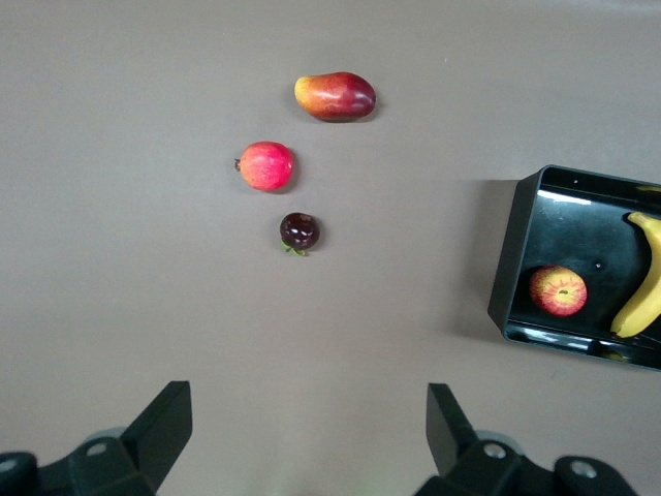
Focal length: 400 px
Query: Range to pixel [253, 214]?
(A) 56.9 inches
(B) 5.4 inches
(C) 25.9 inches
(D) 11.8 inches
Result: (C) 25.9 inches
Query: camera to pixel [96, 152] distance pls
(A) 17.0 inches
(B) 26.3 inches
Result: (B) 26.3 inches
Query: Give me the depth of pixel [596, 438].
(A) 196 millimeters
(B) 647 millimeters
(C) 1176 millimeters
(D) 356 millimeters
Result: (B) 647 millimeters
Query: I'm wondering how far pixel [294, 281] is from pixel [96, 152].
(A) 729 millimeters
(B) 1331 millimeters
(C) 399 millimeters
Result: (C) 399 millimeters
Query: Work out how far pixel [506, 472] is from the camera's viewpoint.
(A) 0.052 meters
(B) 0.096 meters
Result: (B) 0.096 meters
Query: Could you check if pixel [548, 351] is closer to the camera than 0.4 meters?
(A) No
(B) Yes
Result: (A) No
